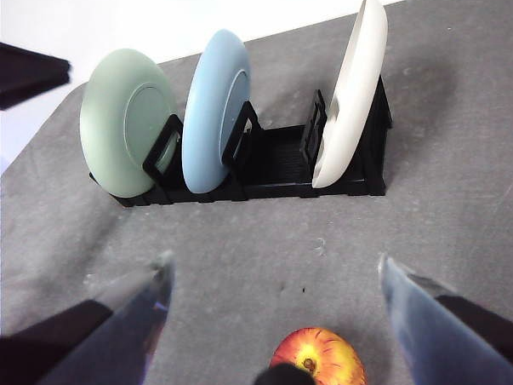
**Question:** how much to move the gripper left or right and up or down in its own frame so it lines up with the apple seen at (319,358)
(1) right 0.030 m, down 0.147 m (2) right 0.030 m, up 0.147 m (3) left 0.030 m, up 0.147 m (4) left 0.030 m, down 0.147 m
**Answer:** (1) right 0.030 m, down 0.147 m

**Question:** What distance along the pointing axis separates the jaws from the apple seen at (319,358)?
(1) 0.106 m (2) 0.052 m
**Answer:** (1) 0.106 m

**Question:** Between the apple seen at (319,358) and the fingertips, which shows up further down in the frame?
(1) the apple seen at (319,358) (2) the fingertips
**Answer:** (1) the apple seen at (319,358)

